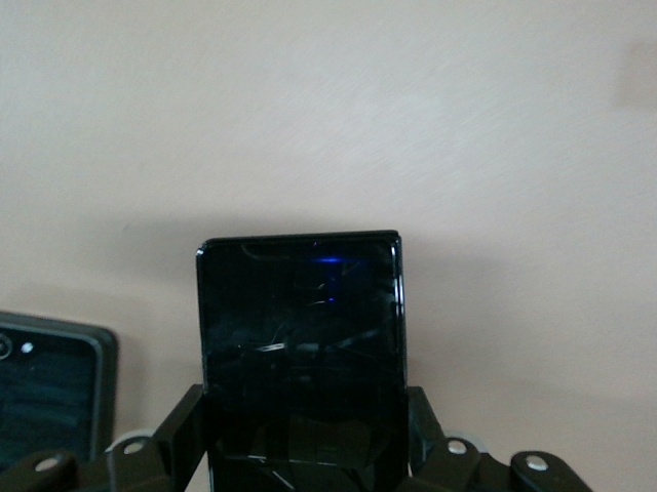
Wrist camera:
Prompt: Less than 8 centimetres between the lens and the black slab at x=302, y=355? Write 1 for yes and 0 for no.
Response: 0

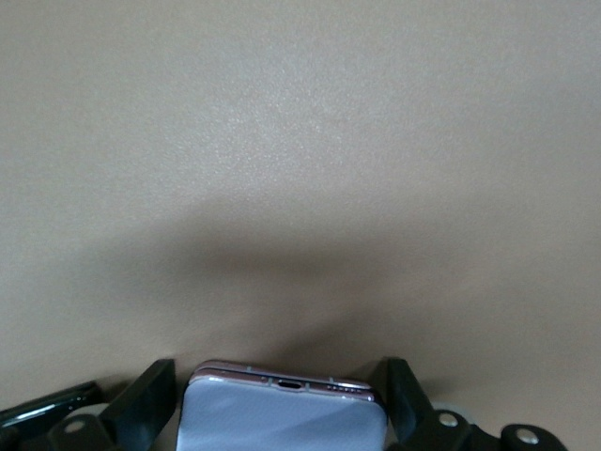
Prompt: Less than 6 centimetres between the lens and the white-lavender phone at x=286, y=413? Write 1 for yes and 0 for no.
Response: 0

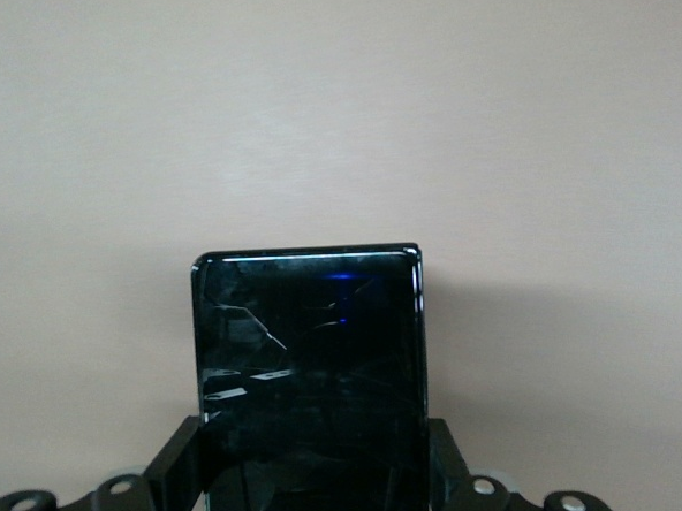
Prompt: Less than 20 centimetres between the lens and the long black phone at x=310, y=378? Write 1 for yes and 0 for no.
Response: 1

